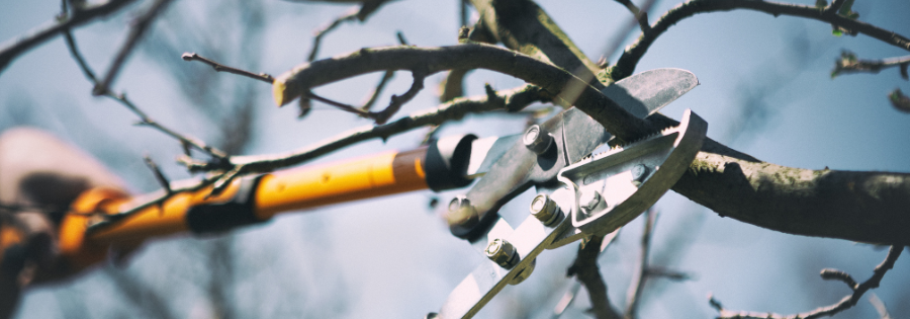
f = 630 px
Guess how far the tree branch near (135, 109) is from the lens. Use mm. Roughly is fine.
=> 488 mm
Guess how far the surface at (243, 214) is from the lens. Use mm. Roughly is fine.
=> 539 mm
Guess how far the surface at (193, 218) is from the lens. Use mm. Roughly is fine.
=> 565 mm
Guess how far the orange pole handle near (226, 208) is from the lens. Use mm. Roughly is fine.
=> 544 mm
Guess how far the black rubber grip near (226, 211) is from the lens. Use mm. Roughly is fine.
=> 545 mm
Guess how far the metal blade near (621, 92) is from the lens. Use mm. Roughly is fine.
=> 356 mm
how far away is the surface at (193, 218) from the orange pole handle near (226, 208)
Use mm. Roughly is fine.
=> 44 mm
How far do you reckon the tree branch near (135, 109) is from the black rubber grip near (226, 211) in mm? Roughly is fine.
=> 112 mm
